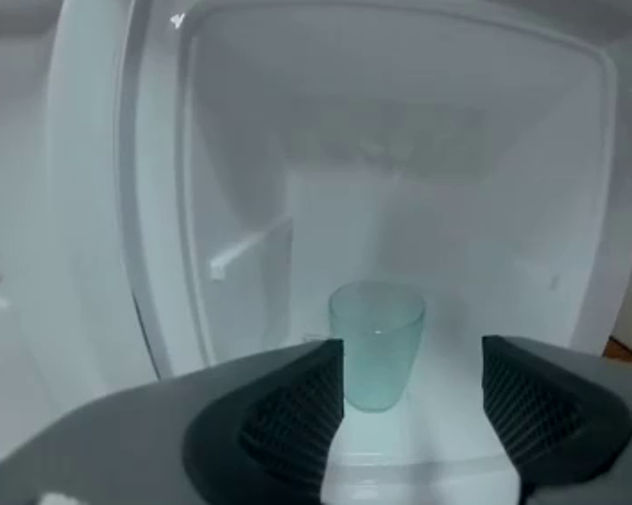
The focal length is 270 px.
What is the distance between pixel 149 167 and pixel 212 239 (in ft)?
0.196

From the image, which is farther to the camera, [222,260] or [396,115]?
[396,115]

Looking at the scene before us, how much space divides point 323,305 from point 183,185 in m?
0.241

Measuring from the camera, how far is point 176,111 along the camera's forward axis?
0.423 feet

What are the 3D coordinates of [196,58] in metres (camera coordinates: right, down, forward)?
(-0.068, -0.098, 0.120)

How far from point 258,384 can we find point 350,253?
0.254 metres

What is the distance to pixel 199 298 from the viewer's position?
0.177 meters

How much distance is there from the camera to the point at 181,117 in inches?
5.20

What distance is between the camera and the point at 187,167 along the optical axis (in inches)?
5.71

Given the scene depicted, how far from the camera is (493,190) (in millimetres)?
239

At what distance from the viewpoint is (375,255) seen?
0.308 meters

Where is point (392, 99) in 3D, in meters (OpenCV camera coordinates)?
(0.071, -0.151, 0.231)

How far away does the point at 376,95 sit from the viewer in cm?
22.9

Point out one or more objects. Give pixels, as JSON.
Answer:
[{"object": "cup", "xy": [378, 346]}]

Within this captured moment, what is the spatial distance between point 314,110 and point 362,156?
2.75 inches

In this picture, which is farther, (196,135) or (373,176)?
(373,176)

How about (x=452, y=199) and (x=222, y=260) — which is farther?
(x=452, y=199)

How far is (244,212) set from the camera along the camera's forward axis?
0.213 metres
